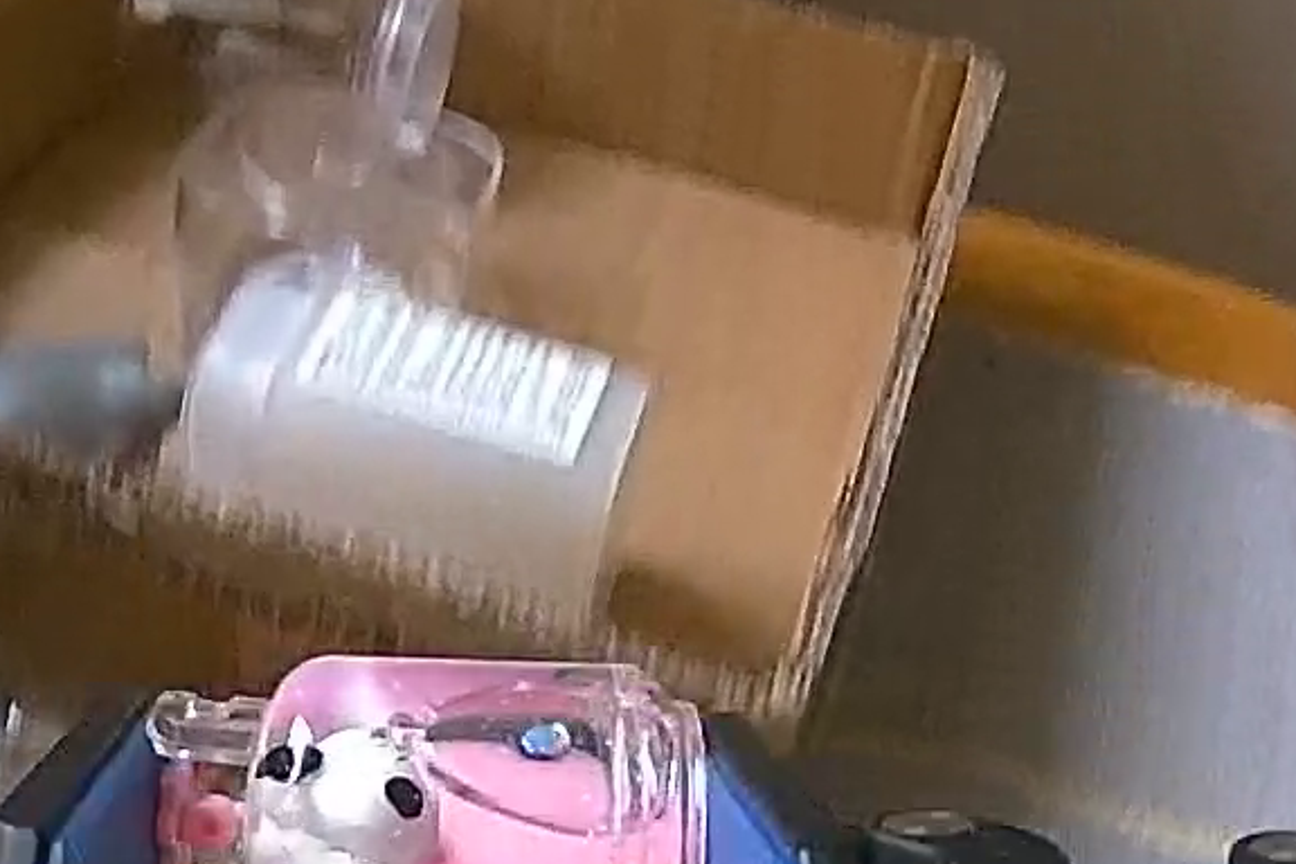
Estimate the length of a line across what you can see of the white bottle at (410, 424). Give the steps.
Actual size ≈ 8.2 cm
Endpoints: (202, 352), (616, 496)
Apparent size = √((616 − 202)² + (496 − 352)²) = 438 px
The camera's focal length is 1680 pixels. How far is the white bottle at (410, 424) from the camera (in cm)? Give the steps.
Depth = focal length × actual size ÷ apparent size = 1680 × 8.2 ÷ 438 = 31.5 cm
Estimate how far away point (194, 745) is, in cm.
12.9
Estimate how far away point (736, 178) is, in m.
0.480
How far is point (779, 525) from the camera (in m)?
0.373
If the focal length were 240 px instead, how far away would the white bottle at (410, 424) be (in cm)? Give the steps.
Depth = focal length × actual size ÷ apparent size = 240 × 8.2 ÷ 438 = 4.5 cm
